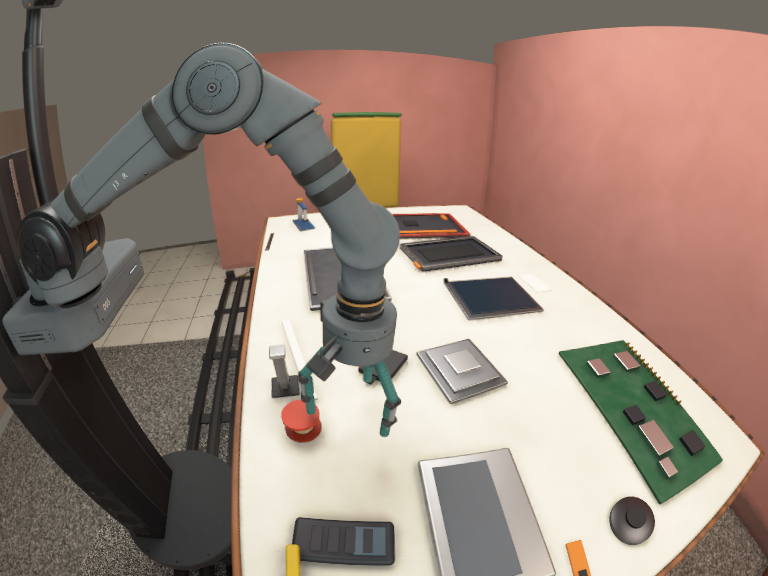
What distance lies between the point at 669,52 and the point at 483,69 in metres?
1.668

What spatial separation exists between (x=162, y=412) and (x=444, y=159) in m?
2.674

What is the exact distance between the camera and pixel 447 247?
1.231 metres

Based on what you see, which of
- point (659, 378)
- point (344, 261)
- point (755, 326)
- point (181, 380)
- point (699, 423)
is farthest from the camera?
point (181, 380)

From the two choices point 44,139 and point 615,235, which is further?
point 615,235

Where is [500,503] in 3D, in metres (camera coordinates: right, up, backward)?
(0.171, -0.316, -0.416)

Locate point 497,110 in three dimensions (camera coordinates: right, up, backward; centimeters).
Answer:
(95.3, 149.0, -251.1)

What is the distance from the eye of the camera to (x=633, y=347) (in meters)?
0.707

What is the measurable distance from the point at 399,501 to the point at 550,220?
7.191 feet

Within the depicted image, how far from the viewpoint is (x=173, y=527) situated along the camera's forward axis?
710mm

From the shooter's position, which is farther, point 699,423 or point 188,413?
point 188,413

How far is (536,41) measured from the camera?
1826mm

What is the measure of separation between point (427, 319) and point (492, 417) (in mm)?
330

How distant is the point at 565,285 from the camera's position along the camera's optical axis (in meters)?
1.026

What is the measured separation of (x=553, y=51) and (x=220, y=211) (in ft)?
8.871

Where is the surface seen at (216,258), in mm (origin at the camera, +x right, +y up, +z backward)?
(-1532, 270, -2878)

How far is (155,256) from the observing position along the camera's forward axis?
2941 millimetres

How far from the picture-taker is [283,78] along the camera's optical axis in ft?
6.838

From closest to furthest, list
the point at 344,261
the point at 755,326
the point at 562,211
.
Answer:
the point at 344,261, the point at 755,326, the point at 562,211

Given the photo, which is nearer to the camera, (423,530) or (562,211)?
(423,530)

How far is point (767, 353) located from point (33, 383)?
7.316ft

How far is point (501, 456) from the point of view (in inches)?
19.37

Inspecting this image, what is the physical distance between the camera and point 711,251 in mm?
1017
